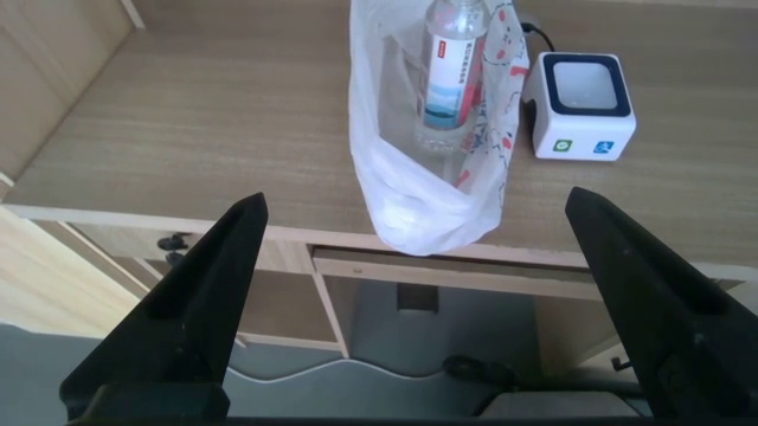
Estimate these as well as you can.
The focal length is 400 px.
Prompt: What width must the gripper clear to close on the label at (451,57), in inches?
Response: 2.2 inches

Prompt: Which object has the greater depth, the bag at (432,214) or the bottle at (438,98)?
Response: the bottle

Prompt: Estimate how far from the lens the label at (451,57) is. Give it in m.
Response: 0.327 metres

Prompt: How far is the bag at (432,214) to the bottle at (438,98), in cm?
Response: 12.8 centimetres

